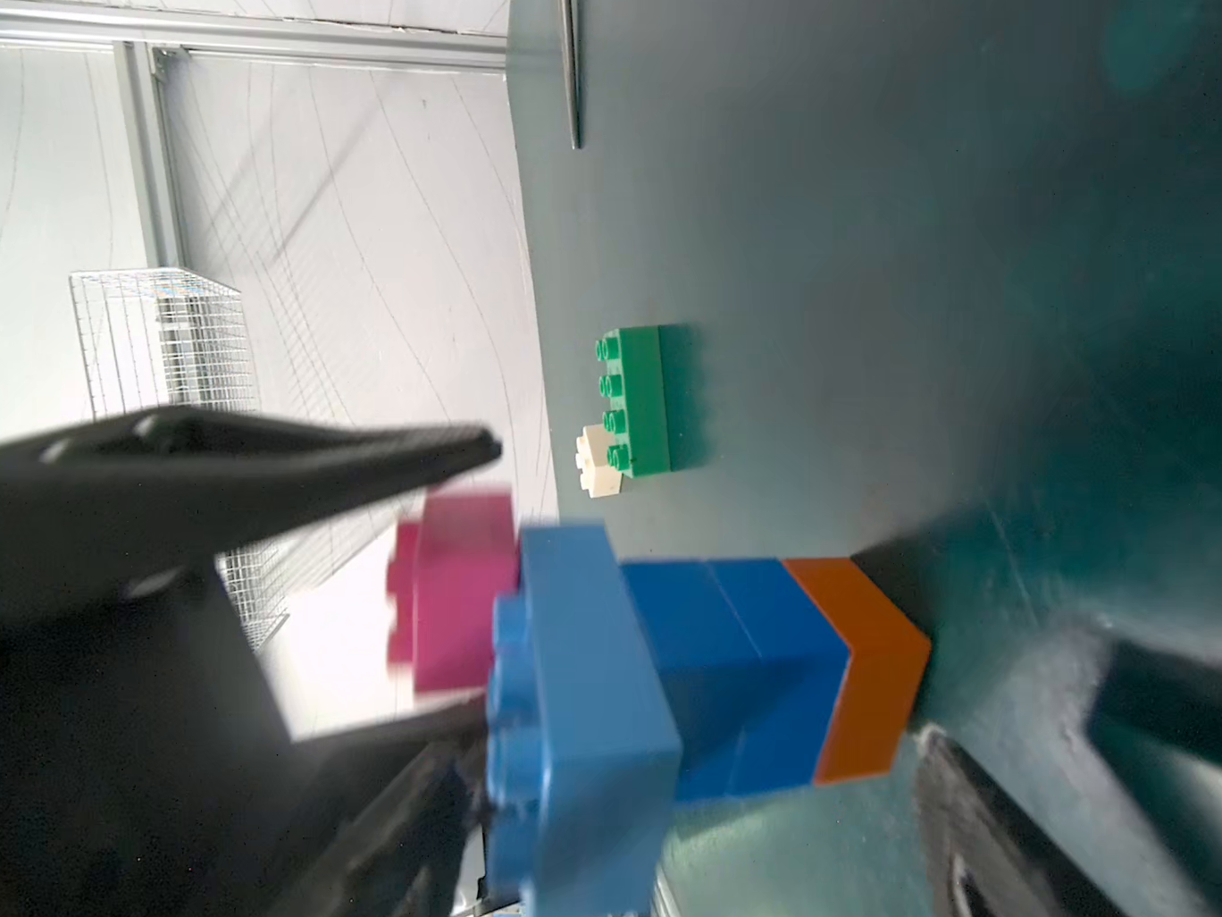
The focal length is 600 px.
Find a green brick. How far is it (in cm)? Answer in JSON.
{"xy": [628, 348], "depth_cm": 27.1}
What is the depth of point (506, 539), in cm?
11.7
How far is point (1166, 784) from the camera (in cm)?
8.1
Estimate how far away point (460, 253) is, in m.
0.817
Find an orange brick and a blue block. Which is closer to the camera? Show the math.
Orange brick: at (890, 650), depth ≈ 11.7 cm
Blue block: at (586, 750), depth ≈ 8.1 cm
Comparison: 8.1 < 11.7
Closer: blue block
